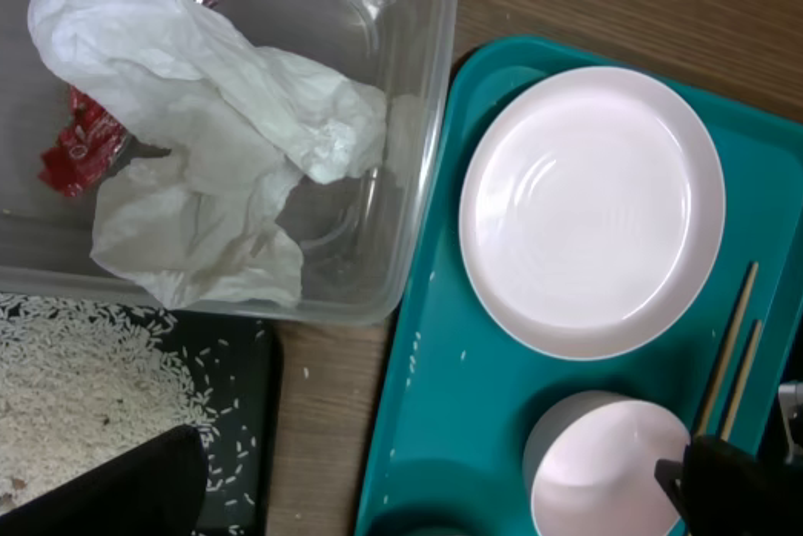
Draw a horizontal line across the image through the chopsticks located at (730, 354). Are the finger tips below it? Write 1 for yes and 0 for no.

1.

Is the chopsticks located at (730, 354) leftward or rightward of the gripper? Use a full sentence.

The lateral correction needed for the chopsticks located at (730, 354) is to the right.

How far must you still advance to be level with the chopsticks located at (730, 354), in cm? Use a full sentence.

The forward offset of the chopsticks located at (730, 354) from the gripper's fingertips along the gripper's axis is 24.3 centimetres.

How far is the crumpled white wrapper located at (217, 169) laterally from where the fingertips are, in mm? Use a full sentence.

The off-center distance of the crumpled white wrapper located at (217, 169) from the gripper centerline is 106 millimetres left.

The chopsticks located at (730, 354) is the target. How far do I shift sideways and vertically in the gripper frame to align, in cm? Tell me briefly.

You'd move 21.5 centimetres right and 14.5 centimetres down.

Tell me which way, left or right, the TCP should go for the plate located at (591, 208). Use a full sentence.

Relative to the end effector, the plate located at (591, 208) falls on the right.

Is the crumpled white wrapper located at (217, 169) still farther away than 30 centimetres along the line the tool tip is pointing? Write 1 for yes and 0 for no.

0

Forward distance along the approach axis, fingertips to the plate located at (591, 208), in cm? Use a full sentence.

The approach depth from the fingertips to the plate located at (591, 208) is about 24.9 centimetres.

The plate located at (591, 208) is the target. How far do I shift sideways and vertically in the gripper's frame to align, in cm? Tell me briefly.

Go 9.7 centimetres right and 3.2 centimetres down.

